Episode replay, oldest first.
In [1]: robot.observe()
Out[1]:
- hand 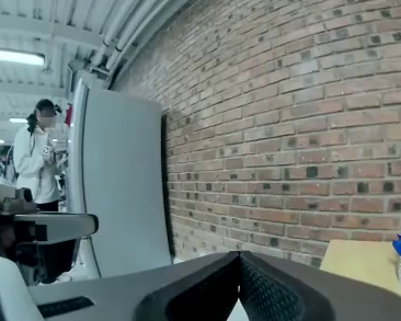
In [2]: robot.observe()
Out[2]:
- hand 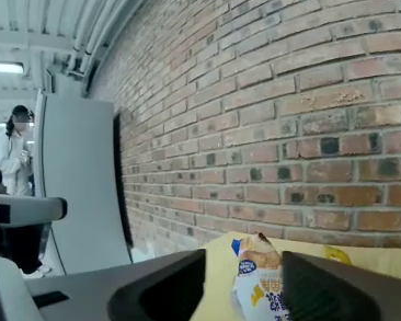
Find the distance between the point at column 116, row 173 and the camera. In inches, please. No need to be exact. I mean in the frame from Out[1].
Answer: 38
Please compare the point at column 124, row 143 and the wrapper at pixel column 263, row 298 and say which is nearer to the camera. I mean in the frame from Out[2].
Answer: wrapper at pixel column 263, row 298
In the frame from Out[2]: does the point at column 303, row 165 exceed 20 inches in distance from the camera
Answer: no
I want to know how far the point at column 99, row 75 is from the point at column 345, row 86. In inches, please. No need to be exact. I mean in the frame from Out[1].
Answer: 123
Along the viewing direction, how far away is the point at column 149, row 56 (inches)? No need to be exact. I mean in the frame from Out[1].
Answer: 65
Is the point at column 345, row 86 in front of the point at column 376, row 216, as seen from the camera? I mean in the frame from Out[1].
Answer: no
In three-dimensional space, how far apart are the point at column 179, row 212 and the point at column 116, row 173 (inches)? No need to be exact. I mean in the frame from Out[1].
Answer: 18
